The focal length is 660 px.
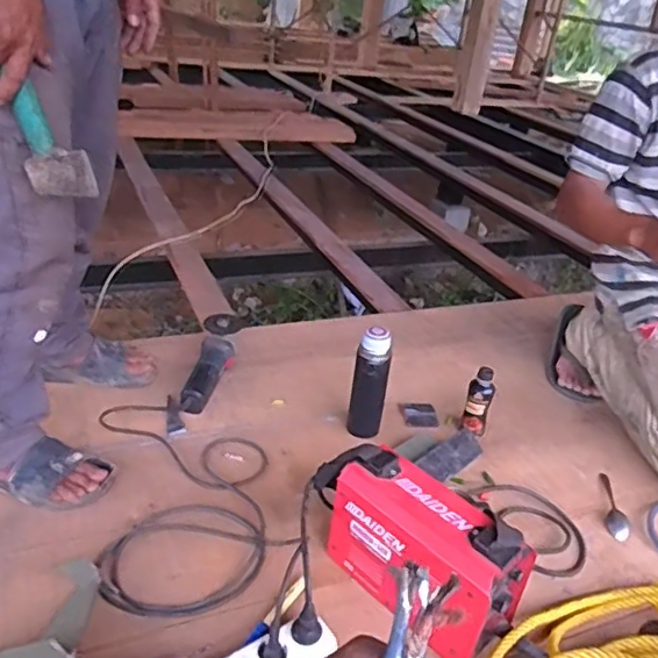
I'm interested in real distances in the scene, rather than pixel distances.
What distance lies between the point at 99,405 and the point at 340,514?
0.590m

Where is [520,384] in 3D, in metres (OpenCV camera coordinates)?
(0.441, 0.127, 1.519)

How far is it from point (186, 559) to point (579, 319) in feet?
3.211

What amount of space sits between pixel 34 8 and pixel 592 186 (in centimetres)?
101.0

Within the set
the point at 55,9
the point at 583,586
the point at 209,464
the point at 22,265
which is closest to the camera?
the point at 55,9

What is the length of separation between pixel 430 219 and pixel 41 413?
1.651 m

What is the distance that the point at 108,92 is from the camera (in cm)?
103.0

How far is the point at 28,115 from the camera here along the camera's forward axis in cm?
78.2

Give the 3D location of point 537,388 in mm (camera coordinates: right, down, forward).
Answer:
(481, 138, 1519)

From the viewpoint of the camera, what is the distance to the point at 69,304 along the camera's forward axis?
1.254 m

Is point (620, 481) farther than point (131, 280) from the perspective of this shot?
No

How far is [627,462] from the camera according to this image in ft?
4.270

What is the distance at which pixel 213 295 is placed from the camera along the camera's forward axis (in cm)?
200.3

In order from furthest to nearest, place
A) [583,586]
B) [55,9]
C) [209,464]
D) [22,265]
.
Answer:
1. [209,464]
2. [583,586]
3. [22,265]
4. [55,9]

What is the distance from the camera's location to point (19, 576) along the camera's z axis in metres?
0.914

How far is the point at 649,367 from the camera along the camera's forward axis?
4.006 feet

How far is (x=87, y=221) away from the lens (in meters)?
1.097

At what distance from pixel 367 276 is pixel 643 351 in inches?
40.13

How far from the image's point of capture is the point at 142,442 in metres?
1.207

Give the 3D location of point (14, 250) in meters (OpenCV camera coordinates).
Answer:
(-0.438, -0.109, 0.917)

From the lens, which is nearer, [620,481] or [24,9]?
[24,9]

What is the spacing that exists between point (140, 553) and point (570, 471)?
796mm

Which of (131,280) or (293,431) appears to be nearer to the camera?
(293,431)
